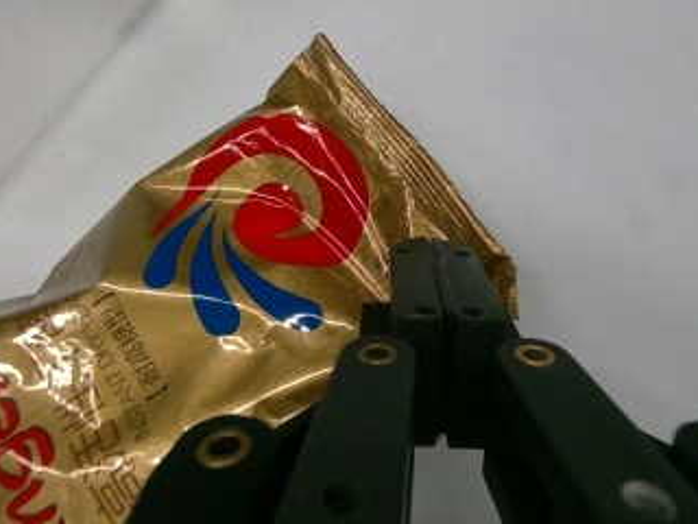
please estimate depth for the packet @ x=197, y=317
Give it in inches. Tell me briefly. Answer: Maybe 3.7 inches.
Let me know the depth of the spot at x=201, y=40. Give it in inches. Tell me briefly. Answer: 7.3 inches.
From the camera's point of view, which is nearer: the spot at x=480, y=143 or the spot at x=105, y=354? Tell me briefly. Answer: The spot at x=105, y=354, by the look of it.
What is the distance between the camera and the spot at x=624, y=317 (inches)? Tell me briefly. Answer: Approximately 4.6 inches.
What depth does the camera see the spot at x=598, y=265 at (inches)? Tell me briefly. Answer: Somewhere near 4.9 inches.
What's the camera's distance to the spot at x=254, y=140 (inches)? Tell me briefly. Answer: Estimated at 4.3 inches.
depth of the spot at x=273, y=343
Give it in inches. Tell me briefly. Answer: About 3.6 inches from the camera.
